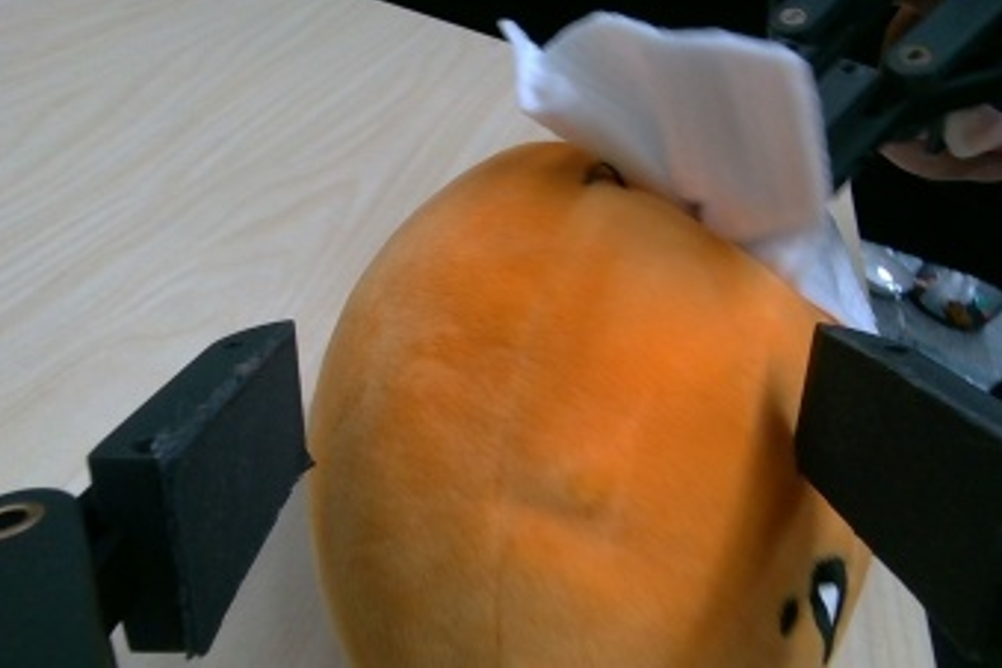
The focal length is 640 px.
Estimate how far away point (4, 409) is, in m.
0.173
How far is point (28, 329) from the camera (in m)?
0.194
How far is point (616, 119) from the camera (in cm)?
11.3
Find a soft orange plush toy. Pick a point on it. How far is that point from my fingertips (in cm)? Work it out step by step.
Where the fingertips would meet: at (551, 350), depth ~ 11.2 cm
Soft orange plush toy: at (568, 515), depth ~ 9.4 cm
Ahead = object depth - fingertip depth = 9.4 - 11.2 = -1.8 cm
Right of the fingertips ~ 0.1 cm
Down from the fingertips ~ 2.3 cm
Distance = sqrt(ahead**2 + right**2 + down**2) = sqrt((-1.8)**2 + 0.1**2 + 2.3**2) = 2.9 cm
